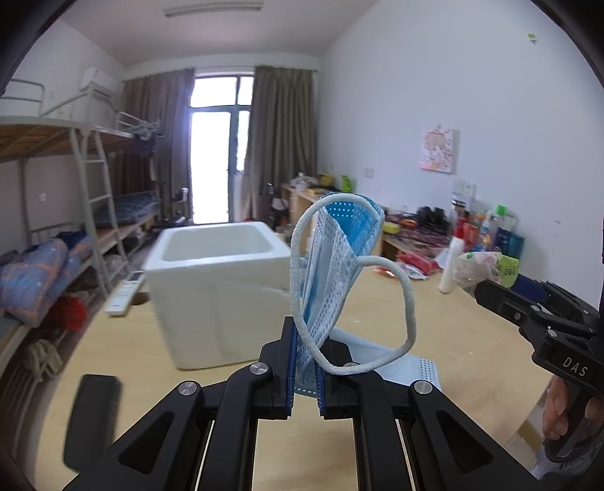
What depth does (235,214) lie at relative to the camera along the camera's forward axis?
3667 mm

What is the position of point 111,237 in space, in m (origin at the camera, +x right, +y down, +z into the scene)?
(-1.653, -0.217, 1.490)

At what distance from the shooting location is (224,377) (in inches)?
10.87

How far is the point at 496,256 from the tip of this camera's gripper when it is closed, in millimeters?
160

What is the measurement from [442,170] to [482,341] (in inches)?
49.73

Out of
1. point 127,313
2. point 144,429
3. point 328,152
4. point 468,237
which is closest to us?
point 144,429

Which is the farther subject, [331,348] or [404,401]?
[331,348]

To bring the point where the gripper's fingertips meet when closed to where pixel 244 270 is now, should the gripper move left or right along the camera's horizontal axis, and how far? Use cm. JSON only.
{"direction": "left", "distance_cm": 6.5}

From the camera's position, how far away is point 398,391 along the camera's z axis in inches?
2.72

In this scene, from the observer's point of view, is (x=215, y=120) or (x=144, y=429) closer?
(x=144, y=429)

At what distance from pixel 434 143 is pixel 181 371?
1709 millimetres

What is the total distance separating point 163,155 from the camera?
107.31 inches

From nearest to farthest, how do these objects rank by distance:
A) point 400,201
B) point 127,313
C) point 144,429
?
1. point 144,429
2. point 127,313
3. point 400,201

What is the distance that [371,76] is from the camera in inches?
67.06

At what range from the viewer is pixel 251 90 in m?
2.925

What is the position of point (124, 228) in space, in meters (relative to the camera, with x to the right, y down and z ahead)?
(-2.040, -0.395, 2.053)

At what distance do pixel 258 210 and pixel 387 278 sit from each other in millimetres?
2934

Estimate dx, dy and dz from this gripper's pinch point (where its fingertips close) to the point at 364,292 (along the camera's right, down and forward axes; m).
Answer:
(0.140, 0.032, 0.390)

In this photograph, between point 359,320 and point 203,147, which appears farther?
point 203,147

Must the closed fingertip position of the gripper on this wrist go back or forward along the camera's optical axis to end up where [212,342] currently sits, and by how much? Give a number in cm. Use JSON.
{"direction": "forward", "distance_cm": 14.0}

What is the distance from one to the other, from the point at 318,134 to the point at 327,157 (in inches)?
23.25

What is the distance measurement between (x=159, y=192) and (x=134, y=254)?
1104mm

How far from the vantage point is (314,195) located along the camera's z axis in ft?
7.495

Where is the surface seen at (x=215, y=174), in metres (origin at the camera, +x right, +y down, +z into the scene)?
(-1.413, -1.416, 3.356)

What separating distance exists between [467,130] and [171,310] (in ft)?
5.116

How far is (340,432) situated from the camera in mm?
212

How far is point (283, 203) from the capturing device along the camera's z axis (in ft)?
9.991
